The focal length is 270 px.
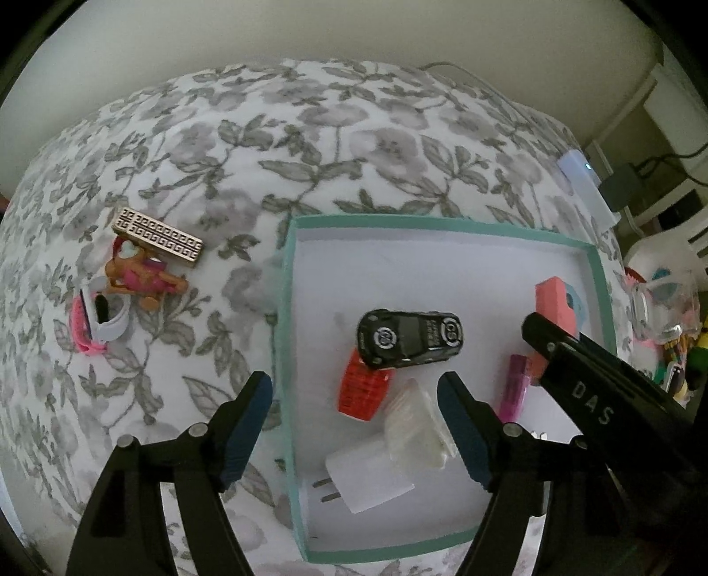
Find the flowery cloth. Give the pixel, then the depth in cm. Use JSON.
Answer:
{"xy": [310, 155], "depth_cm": 21.6}

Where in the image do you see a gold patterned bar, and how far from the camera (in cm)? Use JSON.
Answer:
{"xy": [157, 237], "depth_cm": 16.0}

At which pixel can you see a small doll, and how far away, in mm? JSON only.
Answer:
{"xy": [142, 279], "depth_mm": 151}

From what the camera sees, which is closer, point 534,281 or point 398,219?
point 398,219

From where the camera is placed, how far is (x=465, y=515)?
5.98 inches

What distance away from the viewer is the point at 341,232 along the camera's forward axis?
186 mm

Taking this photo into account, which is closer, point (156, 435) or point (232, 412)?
point (232, 412)

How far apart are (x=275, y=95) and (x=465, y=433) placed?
35.2cm

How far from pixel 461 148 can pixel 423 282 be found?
16.5cm

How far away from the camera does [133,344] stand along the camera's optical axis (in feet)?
0.55

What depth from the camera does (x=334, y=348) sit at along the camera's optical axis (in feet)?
0.58

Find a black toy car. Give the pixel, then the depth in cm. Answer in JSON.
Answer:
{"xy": [409, 339], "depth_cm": 14.5}

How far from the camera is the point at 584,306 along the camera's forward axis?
0.661 ft

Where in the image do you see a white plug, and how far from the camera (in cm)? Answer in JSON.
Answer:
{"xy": [370, 479], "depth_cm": 13.3}

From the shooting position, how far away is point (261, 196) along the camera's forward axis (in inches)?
8.00

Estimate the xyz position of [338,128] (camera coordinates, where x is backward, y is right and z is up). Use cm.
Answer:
(-22.8, -1.4, 17.3)

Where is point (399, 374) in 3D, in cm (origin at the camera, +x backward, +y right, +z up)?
(-17.5, 3.1, -4.6)

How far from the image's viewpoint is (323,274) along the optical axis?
0.617 ft

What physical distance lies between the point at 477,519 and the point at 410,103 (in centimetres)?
41.8

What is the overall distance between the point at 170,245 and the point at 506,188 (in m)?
0.31

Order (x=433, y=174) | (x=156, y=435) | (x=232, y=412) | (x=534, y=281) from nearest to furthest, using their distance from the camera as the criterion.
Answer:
(x=232, y=412), (x=156, y=435), (x=534, y=281), (x=433, y=174)

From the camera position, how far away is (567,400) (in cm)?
6.8
